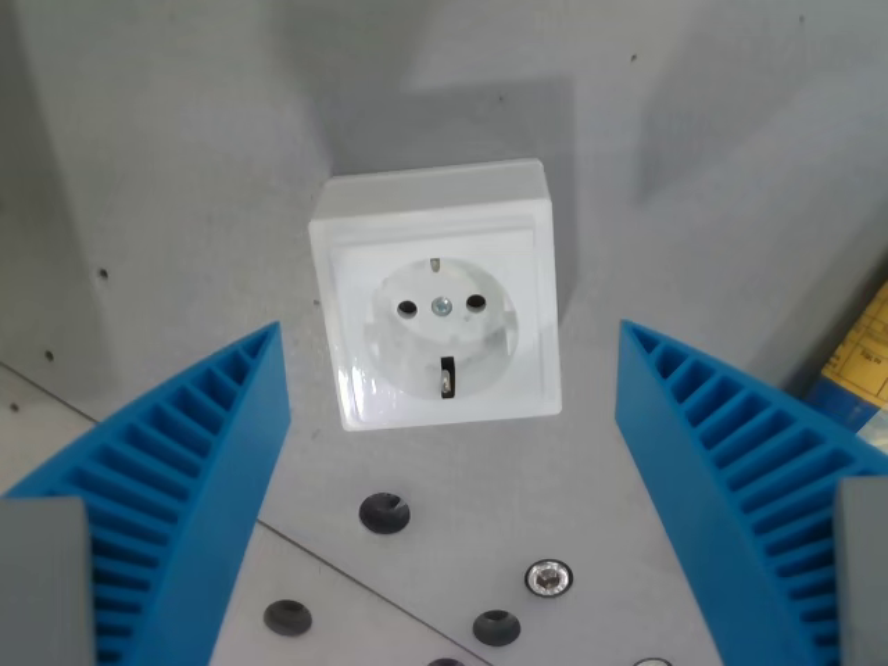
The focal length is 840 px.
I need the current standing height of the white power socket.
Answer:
It's 2 in tall.
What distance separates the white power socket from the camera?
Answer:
Maybe 9 in.
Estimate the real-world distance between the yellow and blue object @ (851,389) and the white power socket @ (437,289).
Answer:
Somewhere around 5 in.
